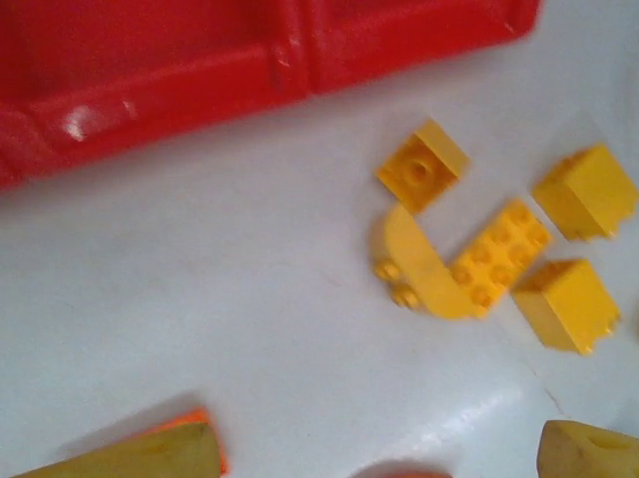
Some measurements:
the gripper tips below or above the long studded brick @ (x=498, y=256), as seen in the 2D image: below
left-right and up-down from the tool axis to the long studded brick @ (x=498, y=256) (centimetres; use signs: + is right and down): (6.5, 2.3)
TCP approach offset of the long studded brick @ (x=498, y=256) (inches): 6.0
